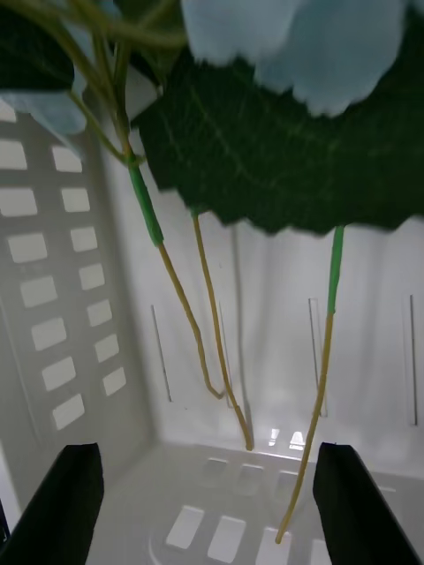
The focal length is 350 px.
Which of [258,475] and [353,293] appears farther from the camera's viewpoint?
[258,475]

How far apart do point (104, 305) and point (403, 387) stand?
0.614 ft

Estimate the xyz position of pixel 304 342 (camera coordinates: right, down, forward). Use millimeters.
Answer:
(55, 35, 203)

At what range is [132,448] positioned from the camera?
0.823 feet

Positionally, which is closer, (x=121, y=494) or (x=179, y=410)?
(x=121, y=494)

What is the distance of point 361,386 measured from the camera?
194 millimetres

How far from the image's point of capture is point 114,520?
0.20 m

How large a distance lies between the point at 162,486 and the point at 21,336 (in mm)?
131

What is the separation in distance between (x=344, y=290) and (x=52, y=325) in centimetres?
16.7

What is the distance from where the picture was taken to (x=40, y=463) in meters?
0.19

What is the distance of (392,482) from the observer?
19.2 centimetres

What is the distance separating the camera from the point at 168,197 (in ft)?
0.72

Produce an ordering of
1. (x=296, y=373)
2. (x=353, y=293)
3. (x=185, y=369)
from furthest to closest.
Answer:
(x=185, y=369)
(x=296, y=373)
(x=353, y=293)

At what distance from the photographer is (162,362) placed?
250 millimetres

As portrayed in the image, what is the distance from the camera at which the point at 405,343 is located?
0.590ft

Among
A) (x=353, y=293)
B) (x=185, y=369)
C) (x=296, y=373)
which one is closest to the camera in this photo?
(x=353, y=293)

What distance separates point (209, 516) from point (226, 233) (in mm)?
165

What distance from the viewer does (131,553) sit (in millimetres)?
182

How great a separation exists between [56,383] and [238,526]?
13.0 cm

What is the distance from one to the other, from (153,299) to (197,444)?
0.11 meters

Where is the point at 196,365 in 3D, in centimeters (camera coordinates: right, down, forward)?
(-0.9, 5.7, 23.9)

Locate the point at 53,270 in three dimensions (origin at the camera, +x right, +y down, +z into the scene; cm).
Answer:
(-9.3, -0.7, 20.4)
